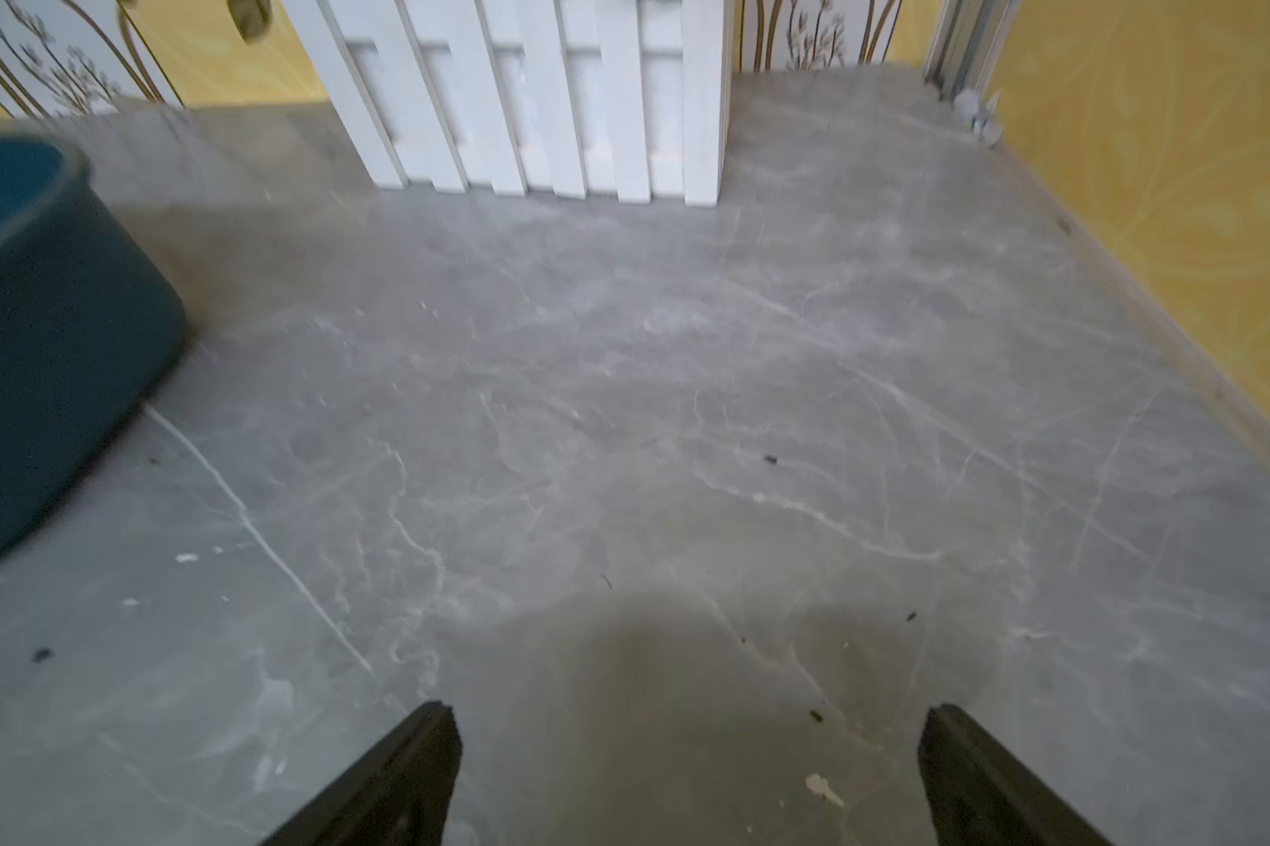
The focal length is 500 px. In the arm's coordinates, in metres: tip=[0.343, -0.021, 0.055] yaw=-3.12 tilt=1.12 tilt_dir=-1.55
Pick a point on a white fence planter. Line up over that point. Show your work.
White fence planter: at (568, 97)
Spot straight below the gripper: (683, 767)
Offset right in the image ≈ -0.058 m
Offset up in the image ≈ 0.258 m
Image right, in the arm's axes = (cos(yaw), sin(yaw)) = (cos(-3.12), sin(-3.12)) = (-1.000, -0.022)
Image up, in the arm's axes = (-sin(yaw), cos(yaw)) = (0.022, -1.000)
Move = offset right * image right + offset up * image up = -0.058 * (-1.000, -0.022) + 0.258 * (0.022, -1.000) = (0.064, -0.257) m
Goal = tip + move = (0.343, -0.021) + (0.064, -0.257) = (0.407, -0.278) m
Length of the move = sqrt(0.064^2 + (-0.257)^2) = 0.265 m
Already lined up (within 0.02 m)? 0.265 >= 0.02, so no
